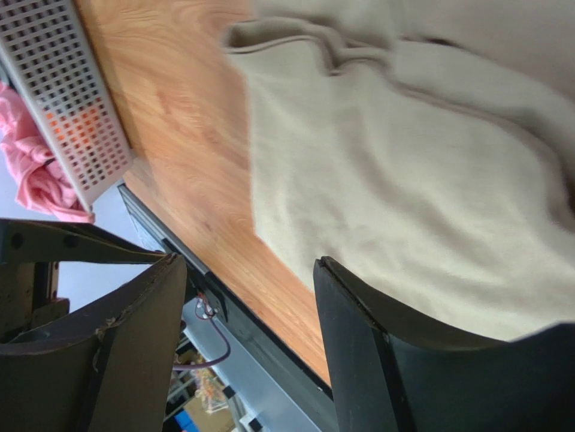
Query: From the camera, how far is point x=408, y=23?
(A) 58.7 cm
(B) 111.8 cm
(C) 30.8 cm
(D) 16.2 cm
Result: D
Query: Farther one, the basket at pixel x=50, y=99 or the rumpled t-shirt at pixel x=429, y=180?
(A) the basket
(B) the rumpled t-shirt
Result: A
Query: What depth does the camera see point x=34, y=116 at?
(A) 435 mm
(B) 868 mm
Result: A
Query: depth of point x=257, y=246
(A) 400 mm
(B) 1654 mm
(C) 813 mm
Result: A
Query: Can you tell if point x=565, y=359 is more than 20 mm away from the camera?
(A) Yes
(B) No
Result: A
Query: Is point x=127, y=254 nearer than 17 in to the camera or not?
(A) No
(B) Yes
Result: B
